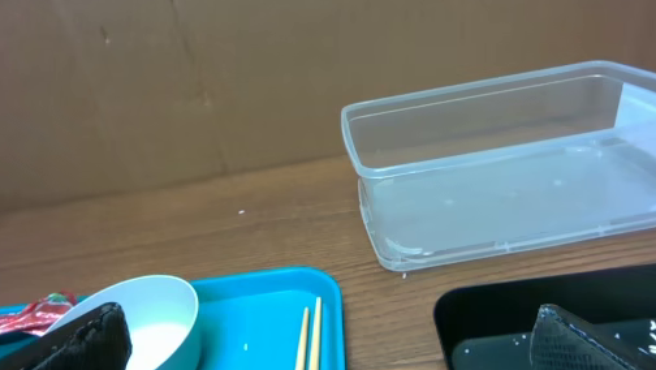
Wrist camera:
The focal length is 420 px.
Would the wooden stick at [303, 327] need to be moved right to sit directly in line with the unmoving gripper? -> Yep
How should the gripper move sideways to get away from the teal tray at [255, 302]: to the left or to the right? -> right
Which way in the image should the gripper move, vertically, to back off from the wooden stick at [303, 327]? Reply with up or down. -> up
